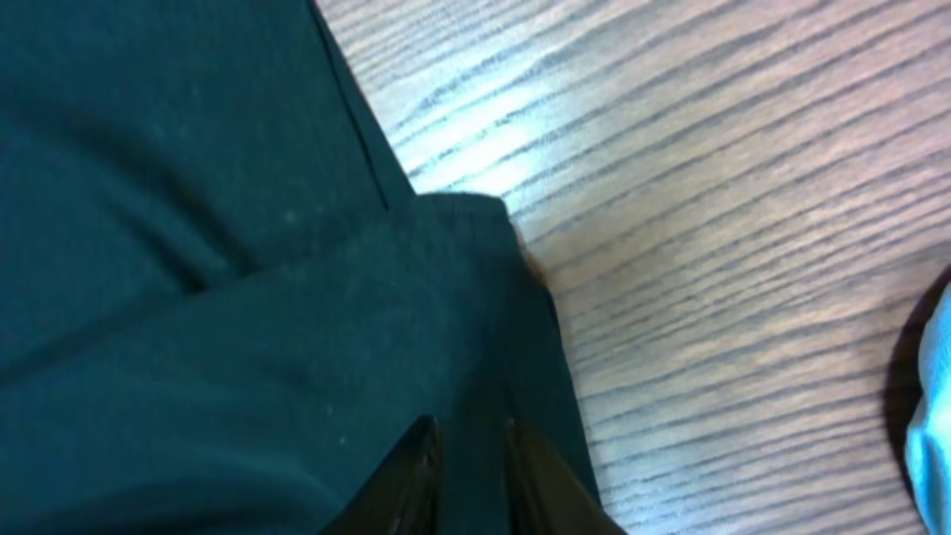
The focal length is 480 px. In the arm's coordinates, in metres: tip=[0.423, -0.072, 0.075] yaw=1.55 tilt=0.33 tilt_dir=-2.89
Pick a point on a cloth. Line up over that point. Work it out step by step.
Cloth: at (262, 305)
Spot straight below the gripper: (492, 337)
Gap right in the picture ≈ -0.087 m
Gap up in the picture ≈ 0.009 m
Picture right, in the arm's axes = (cos(yaw), sin(yaw)) = (cos(1.55), sin(1.55)) = (0.021, 1.000)
Picture up, in the arm's axes = (-sin(yaw), cos(yaw)) = (-1.000, 0.021)
Move = gap right * picture right + gap up * picture up = -0.087 * (0.021, 1.000) + 0.009 * (-1.000, 0.021) = (-0.011, -0.087) m
Target = tip + move = (0.423, -0.072) + (-0.011, -0.087) = (0.412, -0.159) m
Length of the move = sqrt((-0.011)^2 + (-0.087)^2) = 0.088 m
Lined up before the move (within 0.02 m)? 0.088 >= 0.02, so no
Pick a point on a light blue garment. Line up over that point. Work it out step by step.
Light blue garment: at (936, 363)
Spot straight below the gripper: (492, 337)
Gap right in the picture ≈ 0.134 m
Gap up in the picture ≈ 0.001 m
Picture right, in the arm's axes = (cos(yaw), sin(yaw)) = (cos(1.55), sin(1.55)) = (0.021, 1.000)
Picture up, in the arm's axes = (-sin(yaw), cos(yaw)) = (-1.000, 0.021)
Move = gap right * picture right + gap up * picture up = 0.134 * (0.021, 1.000) + 0.001 * (-1.000, 0.021) = (0.002, 0.134) m
Target = tip + move = (0.423, -0.072) + (0.002, 0.134) = (0.425, 0.062) m
Length of the move = sqrt(0.002^2 + 0.134^2) = 0.134 m
Lined up before the move (within 0.02 m)? 0.134 >= 0.02, so no
